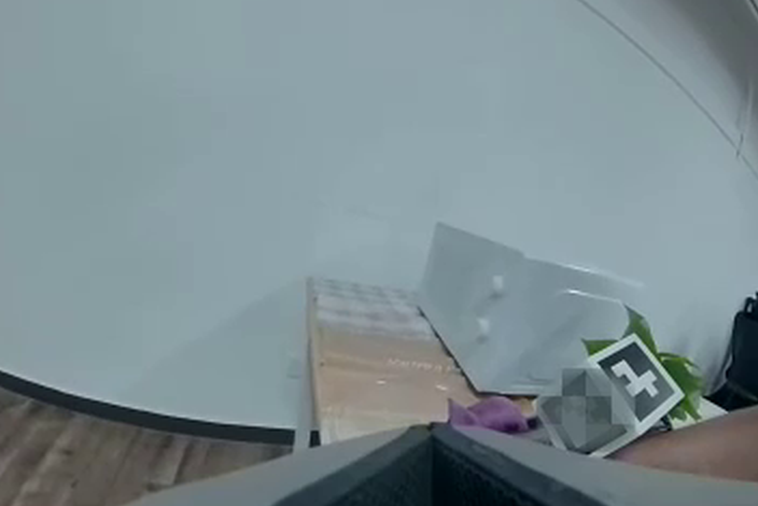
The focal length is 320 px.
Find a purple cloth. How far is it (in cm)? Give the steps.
Pixel: (500, 414)
Endpoints: (448, 415), (522, 415)
Apparent size = 522 - 448 = 74 px
Actual size ≈ 8.3 cm
Distance = focal length * actual size / apparent size = 320 * 8.3 / 74 = 35.9 cm
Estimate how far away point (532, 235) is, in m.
1.309
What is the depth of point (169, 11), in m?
0.686
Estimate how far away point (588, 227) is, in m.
1.408
